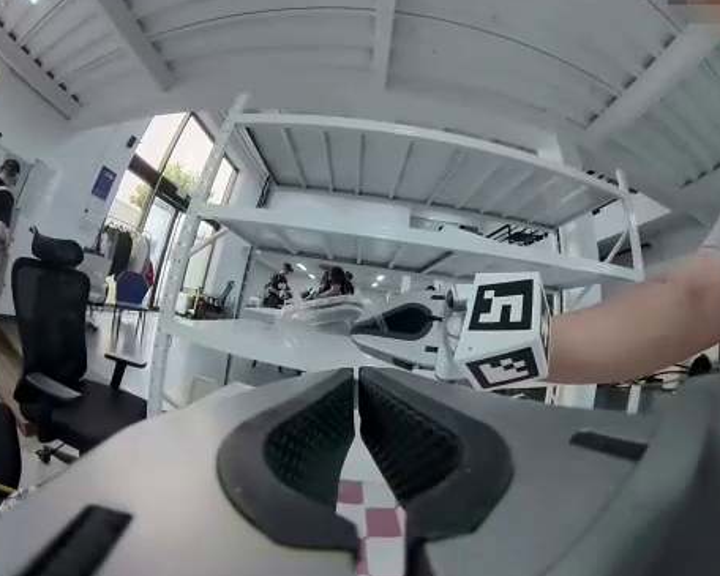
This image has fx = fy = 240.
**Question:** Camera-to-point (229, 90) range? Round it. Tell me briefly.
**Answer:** From the lens, point (229, 90) is about 139 cm away.

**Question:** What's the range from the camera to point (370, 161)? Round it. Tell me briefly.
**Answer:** In this image, the depth of point (370, 161) is roughly 103 cm.

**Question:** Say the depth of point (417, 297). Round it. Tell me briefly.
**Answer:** Point (417, 297) has a depth from the camera of 27 cm.

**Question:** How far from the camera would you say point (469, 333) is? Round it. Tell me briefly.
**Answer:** In this image, the depth of point (469, 333) is roughly 18 cm.

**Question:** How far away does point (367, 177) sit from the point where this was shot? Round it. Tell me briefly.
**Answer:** From the lens, point (367, 177) is about 118 cm away.

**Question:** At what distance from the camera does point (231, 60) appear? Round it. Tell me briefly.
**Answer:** The estimated depth of point (231, 60) from the camera is 125 cm.

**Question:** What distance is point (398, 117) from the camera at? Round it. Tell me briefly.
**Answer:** In this image, the depth of point (398, 117) is roughly 143 cm.

